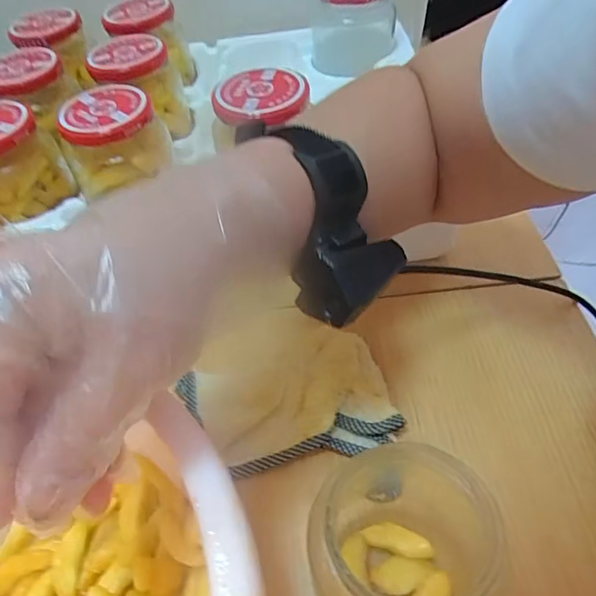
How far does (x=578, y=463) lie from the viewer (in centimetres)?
30.5

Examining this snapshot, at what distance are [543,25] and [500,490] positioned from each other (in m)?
0.25

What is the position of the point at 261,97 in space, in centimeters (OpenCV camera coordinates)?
(-2.7, -14.3, 36.6)

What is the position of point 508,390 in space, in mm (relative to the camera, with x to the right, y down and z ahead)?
(150, 68, 343)

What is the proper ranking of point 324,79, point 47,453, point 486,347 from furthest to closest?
point 324,79 → point 486,347 → point 47,453

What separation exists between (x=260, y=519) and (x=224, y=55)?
19.65 inches

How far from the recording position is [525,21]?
24.8cm

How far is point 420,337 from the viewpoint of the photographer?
0.38 m

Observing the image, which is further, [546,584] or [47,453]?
[546,584]

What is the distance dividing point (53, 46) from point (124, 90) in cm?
16.8

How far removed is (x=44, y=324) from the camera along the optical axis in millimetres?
147

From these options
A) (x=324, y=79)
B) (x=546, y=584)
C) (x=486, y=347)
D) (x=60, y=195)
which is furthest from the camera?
(x=324, y=79)

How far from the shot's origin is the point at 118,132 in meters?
0.36

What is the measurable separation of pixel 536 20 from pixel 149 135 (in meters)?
0.26

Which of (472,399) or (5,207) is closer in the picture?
(472,399)

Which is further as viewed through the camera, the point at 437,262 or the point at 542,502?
the point at 437,262

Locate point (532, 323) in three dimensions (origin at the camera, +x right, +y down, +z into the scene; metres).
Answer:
(0.185, 0.022, 0.386)

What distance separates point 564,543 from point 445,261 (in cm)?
23.6

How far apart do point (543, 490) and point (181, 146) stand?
0.40 meters

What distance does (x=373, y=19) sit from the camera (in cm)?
51.7

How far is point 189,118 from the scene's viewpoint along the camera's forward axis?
19.10 inches

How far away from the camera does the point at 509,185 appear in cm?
31.1

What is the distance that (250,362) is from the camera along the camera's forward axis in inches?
13.57
